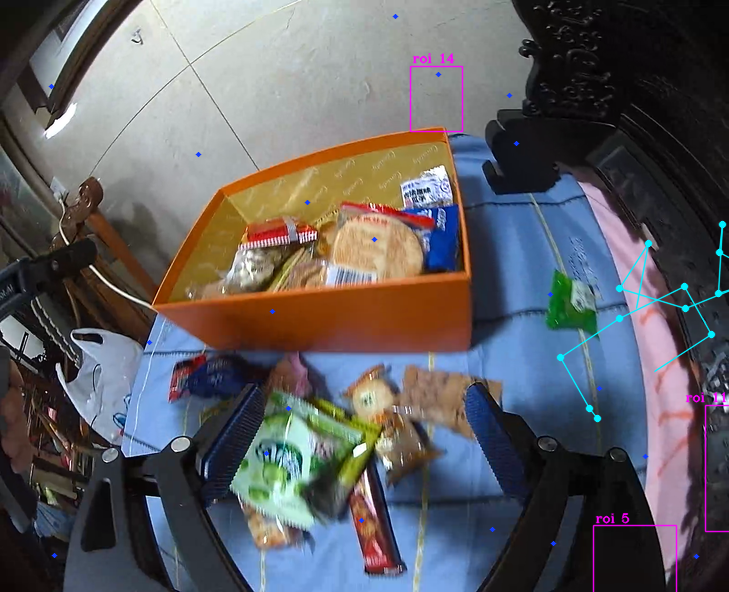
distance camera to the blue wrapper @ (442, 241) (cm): 23.8
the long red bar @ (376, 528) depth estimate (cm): 17.6
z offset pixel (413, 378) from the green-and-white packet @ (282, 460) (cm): 3.7
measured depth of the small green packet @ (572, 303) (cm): 20.1
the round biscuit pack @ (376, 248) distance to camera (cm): 21.4
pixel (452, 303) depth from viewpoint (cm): 17.4
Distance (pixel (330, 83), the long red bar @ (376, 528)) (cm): 51.2
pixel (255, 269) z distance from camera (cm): 30.8
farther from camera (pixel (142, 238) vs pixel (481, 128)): pixel (142, 238)
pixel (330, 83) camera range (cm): 29.7
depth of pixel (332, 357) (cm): 28.5
